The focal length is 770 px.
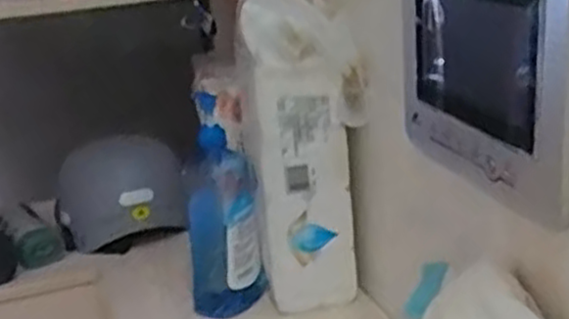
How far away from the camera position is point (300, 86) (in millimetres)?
901

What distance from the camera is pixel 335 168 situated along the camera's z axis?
0.935 m

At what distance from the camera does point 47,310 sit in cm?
117.1

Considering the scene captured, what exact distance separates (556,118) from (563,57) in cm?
4.2

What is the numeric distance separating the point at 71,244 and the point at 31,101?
1.154 feet

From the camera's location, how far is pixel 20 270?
1159 millimetres

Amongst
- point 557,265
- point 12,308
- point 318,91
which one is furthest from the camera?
point 12,308

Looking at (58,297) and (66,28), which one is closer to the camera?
(58,297)

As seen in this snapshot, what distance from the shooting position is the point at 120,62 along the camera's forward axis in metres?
1.467

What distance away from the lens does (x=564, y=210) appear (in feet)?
1.723

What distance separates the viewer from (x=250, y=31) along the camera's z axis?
86.7 centimetres

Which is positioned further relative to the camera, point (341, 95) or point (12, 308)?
point (12, 308)

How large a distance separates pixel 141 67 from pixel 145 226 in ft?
1.314

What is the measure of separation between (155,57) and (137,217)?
0.401 metres

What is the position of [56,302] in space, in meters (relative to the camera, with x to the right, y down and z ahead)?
(-0.342, 0.215, 1.174)

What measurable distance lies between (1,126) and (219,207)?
0.725 metres

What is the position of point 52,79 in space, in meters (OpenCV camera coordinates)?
(-0.434, -0.150, 1.456)

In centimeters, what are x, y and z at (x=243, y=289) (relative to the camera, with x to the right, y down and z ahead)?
(-5.4, 16.9, 101.5)

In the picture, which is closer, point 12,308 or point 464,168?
point 464,168

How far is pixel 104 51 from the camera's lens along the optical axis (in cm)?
144.8

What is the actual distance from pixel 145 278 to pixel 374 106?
0.467 m

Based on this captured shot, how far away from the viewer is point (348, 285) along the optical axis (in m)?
0.991

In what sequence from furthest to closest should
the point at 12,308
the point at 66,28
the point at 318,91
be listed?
the point at 66,28
the point at 12,308
the point at 318,91
